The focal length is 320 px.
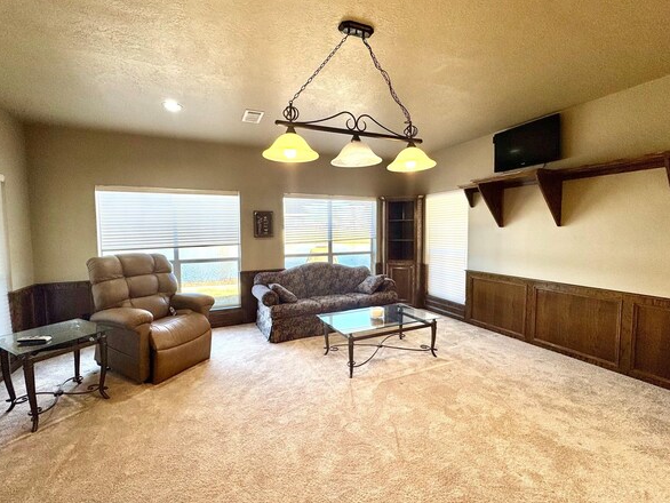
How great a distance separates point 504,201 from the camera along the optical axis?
168 inches

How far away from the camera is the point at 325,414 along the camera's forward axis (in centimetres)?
235

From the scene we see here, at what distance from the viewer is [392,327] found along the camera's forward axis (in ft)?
10.7

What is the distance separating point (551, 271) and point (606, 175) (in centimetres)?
112

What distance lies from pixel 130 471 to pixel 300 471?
961 mm

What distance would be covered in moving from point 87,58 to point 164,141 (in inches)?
77.3

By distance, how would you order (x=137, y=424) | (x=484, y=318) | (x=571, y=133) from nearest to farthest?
1. (x=137, y=424)
2. (x=571, y=133)
3. (x=484, y=318)

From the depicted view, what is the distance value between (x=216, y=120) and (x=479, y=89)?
9.00 feet

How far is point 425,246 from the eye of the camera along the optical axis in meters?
5.60

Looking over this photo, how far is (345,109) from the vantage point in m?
3.32

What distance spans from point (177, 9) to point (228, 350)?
3143 mm

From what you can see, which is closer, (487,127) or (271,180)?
(487,127)

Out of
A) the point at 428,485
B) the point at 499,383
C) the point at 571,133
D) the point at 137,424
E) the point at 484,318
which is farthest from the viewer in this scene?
the point at 484,318

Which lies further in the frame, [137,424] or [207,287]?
[207,287]

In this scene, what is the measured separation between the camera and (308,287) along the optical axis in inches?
185

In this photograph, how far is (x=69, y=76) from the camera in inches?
96.7

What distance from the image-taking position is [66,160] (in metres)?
3.67

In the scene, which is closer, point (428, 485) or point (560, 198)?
point (428, 485)

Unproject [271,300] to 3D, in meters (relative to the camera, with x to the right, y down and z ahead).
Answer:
(-0.79, 0.60, 3.90)

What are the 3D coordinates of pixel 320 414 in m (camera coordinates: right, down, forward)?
(-0.11, 1.21, 2.35)

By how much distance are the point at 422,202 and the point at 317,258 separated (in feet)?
6.72

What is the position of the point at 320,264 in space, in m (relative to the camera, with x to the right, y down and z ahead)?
(-0.23, 0.20, 4.90)

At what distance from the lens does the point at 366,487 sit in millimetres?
1691
